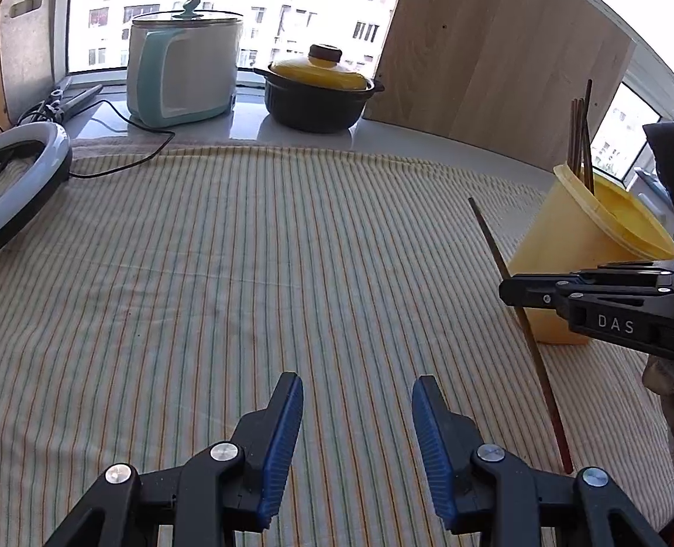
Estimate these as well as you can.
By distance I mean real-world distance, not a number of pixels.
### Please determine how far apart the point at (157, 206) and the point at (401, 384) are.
Best guess: 26.3 centimetres.

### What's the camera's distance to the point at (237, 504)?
It's roughly 6.4 centimetres from the lens.

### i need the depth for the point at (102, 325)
The point at (102, 325) sits about 20.8 centimetres away.

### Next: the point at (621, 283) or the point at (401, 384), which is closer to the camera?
The point at (621, 283) is closest.

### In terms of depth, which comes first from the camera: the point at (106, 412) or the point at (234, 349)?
Looks like the point at (106, 412).

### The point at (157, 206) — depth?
Approximately 30.4 centimetres.

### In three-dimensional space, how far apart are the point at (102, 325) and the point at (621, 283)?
I'd say 34.1 centimetres.

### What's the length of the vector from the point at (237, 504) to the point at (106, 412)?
approx 15.9 centimetres

